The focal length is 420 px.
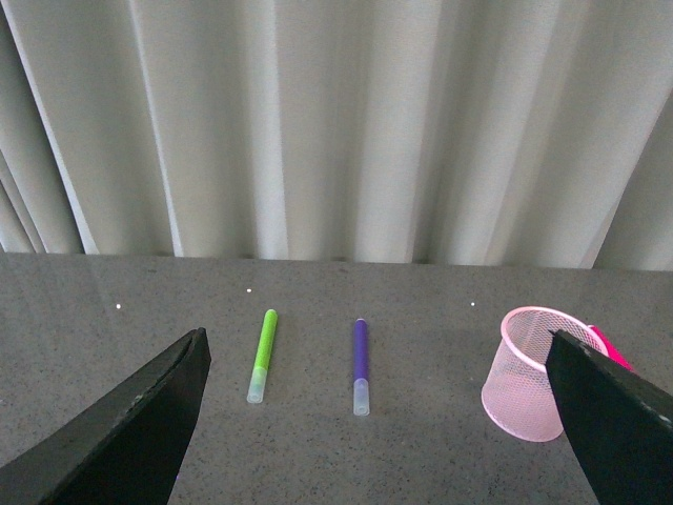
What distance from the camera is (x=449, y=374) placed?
0.466 meters

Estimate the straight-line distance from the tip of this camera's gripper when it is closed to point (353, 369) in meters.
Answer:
0.376

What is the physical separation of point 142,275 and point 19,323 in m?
0.153

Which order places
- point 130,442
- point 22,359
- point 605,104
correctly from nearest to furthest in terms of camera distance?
1. point 130,442
2. point 22,359
3. point 605,104

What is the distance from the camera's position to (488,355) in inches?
19.48

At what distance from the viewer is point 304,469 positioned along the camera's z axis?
1.192 ft

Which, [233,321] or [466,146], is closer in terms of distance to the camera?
[233,321]

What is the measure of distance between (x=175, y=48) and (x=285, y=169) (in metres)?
0.188

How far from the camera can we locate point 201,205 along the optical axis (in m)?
0.606

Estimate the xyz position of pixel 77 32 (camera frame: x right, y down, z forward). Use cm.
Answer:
(-30.2, -26.4, 48.4)

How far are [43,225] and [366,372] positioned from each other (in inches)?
20.25

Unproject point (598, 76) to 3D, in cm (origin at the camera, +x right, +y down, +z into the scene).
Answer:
(33.8, -23.5, 53.5)

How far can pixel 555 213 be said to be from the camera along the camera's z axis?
2.117 feet

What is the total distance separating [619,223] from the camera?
2.166 ft

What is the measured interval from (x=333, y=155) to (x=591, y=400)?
52.6 cm

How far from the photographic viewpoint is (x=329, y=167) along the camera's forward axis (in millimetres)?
587

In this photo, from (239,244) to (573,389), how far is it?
0.625m

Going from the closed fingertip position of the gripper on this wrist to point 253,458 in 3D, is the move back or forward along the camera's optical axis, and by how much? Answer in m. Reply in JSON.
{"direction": "forward", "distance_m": 0.268}

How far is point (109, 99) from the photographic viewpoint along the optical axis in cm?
53.9

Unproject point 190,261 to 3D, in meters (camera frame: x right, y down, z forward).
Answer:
(-0.220, 0.004, 0.635)

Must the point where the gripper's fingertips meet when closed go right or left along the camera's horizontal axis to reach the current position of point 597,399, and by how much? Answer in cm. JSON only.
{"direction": "right", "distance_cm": 4.3}

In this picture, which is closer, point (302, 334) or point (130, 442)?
point (130, 442)

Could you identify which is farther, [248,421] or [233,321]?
[233,321]

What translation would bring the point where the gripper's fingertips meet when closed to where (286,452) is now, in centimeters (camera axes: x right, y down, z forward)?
(-5.4, 15.3, 27.4)

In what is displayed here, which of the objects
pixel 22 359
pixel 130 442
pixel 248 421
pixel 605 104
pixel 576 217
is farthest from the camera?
pixel 576 217

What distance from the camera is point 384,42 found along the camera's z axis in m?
0.490

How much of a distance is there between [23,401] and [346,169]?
1.518 ft
